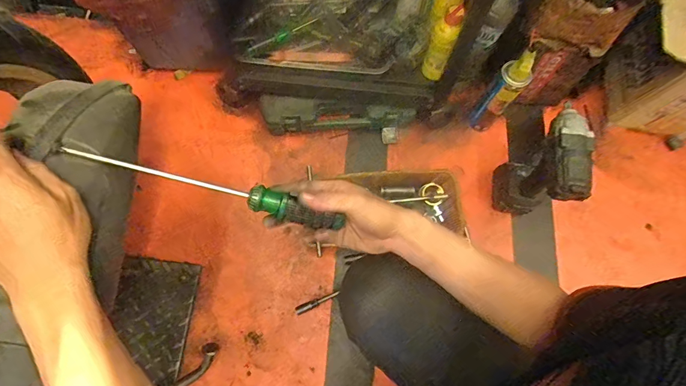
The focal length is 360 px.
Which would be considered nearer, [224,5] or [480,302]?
[480,302]

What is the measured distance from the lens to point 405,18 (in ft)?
2.621

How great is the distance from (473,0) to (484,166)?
1.266 feet

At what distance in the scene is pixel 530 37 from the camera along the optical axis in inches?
28.29

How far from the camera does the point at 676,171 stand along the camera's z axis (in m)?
0.845

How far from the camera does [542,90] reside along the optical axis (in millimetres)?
881

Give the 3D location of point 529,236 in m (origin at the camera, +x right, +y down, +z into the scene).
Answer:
(0.433, 0.101, 0.825)

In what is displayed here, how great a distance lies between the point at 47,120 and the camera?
13.94 inches

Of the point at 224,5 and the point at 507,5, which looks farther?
the point at 224,5

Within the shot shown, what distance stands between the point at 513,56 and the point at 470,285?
584mm

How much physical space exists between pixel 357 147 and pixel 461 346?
59.0 centimetres

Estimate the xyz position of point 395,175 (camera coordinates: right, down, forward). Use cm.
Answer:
(11.5, -3.8, 77.9)

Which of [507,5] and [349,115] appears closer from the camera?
[507,5]

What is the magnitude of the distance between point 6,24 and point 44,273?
0.401m

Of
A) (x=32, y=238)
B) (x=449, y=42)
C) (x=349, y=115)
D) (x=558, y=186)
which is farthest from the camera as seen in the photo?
(x=349, y=115)

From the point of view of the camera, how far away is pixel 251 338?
0.735 meters

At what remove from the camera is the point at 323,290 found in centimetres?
76.6

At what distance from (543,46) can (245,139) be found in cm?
69.2

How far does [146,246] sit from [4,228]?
542mm

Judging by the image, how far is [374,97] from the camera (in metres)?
0.806

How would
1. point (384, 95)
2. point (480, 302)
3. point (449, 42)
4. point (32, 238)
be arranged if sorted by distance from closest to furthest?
point (32, 238) < point (480, 302) < point (449, 42) < point (384, 95)

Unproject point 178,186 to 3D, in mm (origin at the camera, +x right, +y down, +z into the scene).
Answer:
(-378, -16, 814)

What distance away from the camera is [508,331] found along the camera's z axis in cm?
41.0
